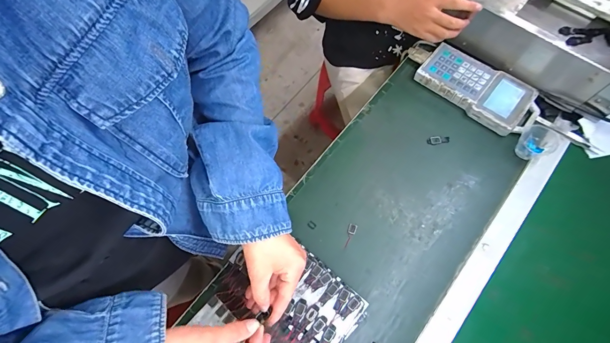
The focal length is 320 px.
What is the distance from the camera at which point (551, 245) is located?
0.521 meters

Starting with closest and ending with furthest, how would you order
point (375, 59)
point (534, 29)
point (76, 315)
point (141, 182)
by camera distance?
1. point (141, 182)
2. point (76, 315)
3. point (534, 29)
4. point (375, 59)

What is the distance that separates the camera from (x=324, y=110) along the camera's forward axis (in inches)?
50.67

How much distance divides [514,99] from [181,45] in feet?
1.959

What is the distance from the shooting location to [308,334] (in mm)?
450

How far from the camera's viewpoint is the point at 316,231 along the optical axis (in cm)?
54.1

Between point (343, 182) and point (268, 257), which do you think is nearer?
point (268, 257)

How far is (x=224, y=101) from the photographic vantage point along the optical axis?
0.372 metres

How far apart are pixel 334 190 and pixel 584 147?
0.459 meters

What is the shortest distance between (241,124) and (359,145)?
0.287 m

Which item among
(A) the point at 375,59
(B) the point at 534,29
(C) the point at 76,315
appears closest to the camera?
(C) the point at 76,315

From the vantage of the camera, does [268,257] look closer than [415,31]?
Yes

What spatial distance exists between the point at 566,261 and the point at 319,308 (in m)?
0.420

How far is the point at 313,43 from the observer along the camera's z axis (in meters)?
1.578

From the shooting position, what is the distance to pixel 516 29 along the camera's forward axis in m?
0.554

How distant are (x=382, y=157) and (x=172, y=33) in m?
0.444

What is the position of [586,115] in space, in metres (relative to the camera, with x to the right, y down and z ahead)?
(0.511, -0.101, 0.573)

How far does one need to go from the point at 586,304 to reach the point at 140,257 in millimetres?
674

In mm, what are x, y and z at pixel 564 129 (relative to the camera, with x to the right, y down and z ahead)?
(482, -78, 587)

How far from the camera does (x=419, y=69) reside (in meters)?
0.618

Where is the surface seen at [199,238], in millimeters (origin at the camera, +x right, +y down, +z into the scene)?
(-143, 91, 428)

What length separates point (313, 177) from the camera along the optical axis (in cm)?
57.3

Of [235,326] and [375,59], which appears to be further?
[375,59]
